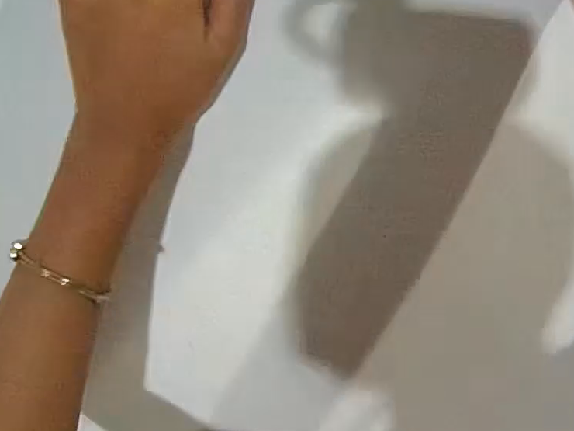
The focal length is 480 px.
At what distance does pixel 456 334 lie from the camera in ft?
1.232

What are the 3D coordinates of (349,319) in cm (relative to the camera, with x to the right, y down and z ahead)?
(4.7, 7.8, 35.0)

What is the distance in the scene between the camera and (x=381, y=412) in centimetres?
42.0

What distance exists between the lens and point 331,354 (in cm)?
36.6

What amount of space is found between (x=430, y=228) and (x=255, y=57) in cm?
16.3

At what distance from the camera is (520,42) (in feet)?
0.845

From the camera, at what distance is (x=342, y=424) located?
419mm

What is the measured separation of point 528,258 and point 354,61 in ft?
0.708

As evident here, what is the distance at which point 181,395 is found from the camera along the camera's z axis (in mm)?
362

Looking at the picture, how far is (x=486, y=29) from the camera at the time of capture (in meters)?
0.251

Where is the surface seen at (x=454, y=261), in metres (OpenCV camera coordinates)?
(0.123, 0.035, 0.337)

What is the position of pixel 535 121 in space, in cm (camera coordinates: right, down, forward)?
(16.6, -6.3, 28.5)

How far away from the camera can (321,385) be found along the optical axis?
1.253 ft

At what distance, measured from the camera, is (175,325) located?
0.328m
